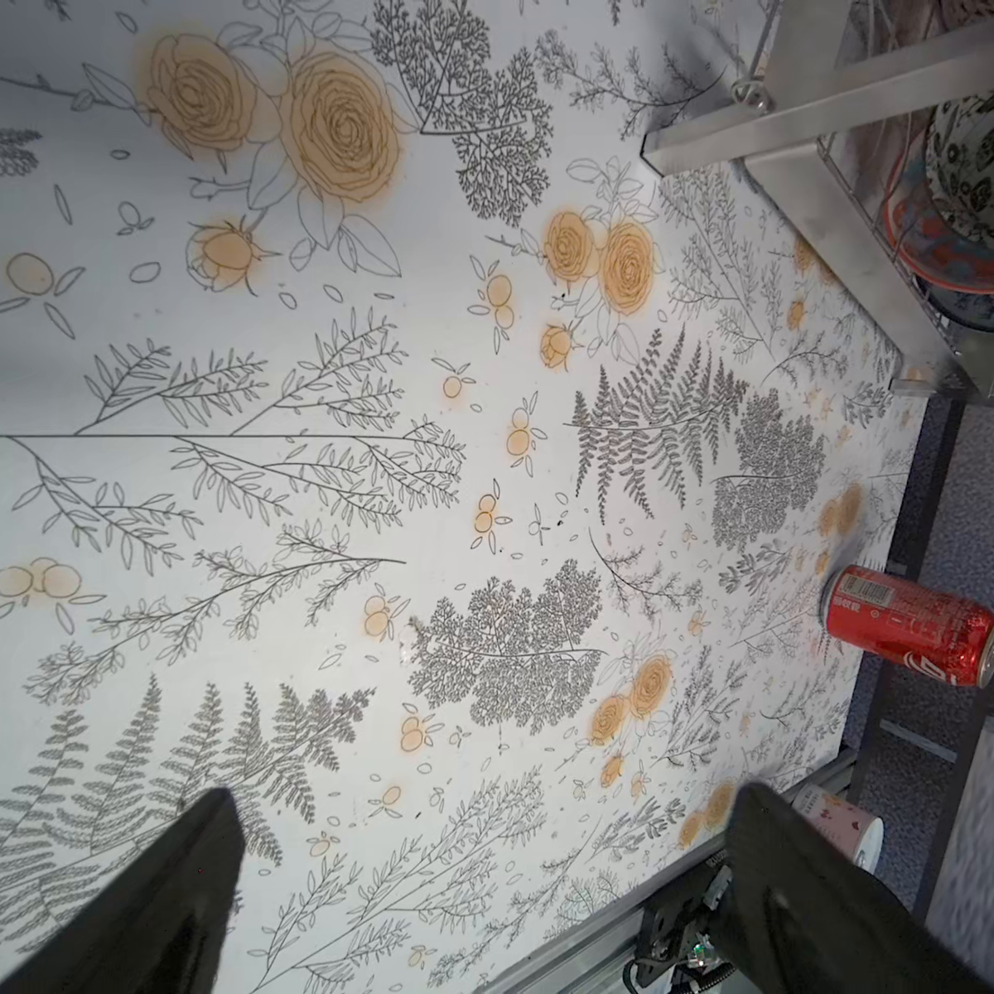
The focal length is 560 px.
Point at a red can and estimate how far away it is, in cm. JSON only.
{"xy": [912, 623], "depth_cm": 44.7}
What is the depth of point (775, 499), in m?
0.412
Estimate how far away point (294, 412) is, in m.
0.189
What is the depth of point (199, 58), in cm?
15.4
